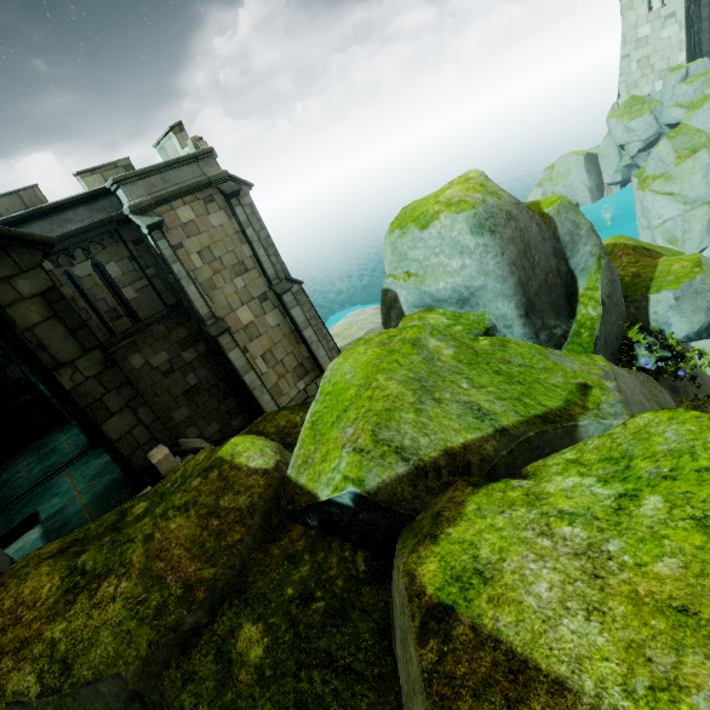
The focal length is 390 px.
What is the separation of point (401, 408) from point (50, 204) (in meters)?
15.8

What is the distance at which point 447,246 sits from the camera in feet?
19.2

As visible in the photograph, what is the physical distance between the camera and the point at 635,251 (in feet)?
28.1

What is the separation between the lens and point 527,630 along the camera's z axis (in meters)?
1.60

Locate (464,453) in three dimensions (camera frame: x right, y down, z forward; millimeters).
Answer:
(846, 758, 2998)

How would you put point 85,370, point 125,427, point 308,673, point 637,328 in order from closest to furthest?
point 308,673 < point 85,370 < point 125,427 < point 637,328

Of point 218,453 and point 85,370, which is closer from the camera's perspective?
point 218,453

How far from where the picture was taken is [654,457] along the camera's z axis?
2.06 metres

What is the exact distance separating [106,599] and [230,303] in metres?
14.9

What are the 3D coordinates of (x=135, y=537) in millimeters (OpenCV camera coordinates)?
(-1980, 1637, 3556)

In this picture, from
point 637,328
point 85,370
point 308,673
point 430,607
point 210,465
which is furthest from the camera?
point 637,328

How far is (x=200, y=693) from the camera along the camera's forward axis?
2514mm

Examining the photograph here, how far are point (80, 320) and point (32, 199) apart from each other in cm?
1437

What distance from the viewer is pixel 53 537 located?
21.9 feet

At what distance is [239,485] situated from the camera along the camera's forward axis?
3678 mm

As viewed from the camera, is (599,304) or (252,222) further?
(252,222)

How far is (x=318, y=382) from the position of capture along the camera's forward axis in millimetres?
19483

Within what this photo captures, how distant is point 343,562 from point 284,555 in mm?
498

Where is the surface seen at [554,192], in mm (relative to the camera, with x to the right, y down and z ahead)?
(23620, -19355, 45206)

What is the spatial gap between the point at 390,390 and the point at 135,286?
602 inches

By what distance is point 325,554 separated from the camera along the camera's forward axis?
3.06 meters

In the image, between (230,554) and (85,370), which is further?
(85,370)

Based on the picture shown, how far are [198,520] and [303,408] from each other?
2.10 meters
